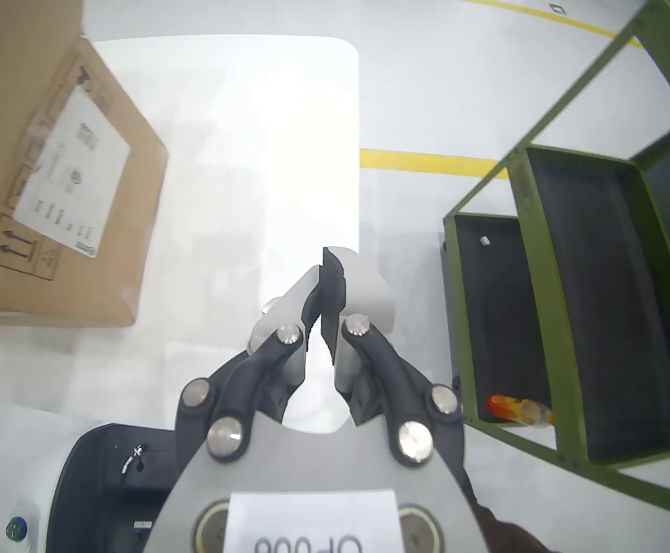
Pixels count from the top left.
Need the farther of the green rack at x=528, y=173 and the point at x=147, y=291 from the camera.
The green rack at x=528, y=173.
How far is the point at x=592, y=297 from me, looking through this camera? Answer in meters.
About 0.469 meters.
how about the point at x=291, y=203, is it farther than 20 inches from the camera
No.
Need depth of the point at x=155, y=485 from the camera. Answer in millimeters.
About 529 millimeters.
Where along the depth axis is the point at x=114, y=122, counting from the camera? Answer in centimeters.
About 23.7 centimeters.
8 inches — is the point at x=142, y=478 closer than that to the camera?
No.
